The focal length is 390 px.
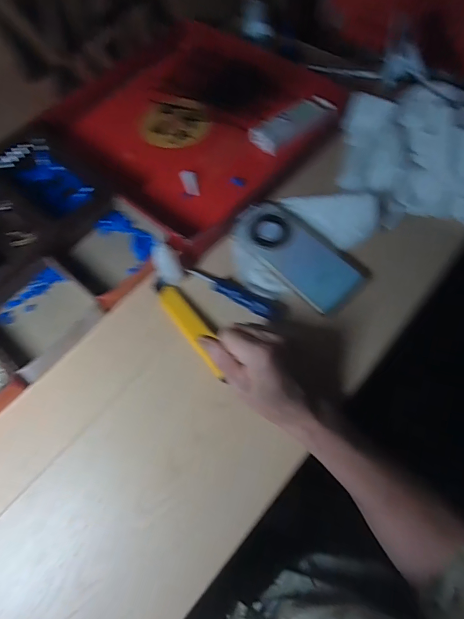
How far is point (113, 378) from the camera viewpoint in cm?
43.9

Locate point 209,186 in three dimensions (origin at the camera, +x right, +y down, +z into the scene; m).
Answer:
(-0.031, -0.172, 0.544)

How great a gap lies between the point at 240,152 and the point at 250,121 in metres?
0.064

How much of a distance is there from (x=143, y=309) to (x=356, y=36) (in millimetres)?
664

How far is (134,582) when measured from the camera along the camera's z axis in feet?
1.190

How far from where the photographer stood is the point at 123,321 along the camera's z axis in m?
0.462

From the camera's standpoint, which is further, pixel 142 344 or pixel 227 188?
pixel 227 188

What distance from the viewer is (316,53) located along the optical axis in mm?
666

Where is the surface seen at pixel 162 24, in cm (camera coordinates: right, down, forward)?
(-11.6, -47.8, 65.4)

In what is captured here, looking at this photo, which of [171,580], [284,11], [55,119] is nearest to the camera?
[171,580]

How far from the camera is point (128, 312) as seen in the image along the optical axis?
466mm

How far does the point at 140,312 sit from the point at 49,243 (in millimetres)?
157

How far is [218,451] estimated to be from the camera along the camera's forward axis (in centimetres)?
40.9

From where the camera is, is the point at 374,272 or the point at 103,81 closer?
the point at 374,272

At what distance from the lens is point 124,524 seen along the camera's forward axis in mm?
382

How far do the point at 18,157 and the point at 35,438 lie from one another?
393 mm

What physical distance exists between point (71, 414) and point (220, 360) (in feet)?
0.606

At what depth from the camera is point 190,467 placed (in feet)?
1.329

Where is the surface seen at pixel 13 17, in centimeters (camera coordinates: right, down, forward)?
(-27.3, -36.5, 48.7)

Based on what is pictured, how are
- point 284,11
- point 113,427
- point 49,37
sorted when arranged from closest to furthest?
point 113,427, point 49,37, point 284,11

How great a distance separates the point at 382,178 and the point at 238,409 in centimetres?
35.7

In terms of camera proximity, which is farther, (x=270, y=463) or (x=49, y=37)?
(x=49, y=37)

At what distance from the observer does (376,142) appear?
0.524 metres
